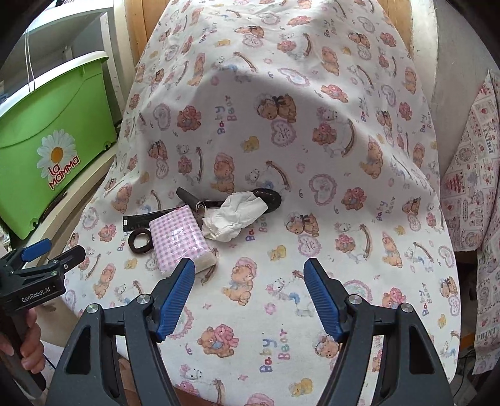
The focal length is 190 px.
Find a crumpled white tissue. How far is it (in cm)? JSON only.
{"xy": [232, 216], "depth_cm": 19.5}
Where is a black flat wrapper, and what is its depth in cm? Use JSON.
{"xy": [140, 220], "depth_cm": 22.7}
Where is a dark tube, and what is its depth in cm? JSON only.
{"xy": [190, 198], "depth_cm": 20.9}
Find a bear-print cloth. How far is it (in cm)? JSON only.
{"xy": [312, 174], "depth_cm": 19.4}
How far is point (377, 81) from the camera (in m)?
0.178
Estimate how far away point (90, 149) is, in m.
0.338
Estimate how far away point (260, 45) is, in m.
0.158
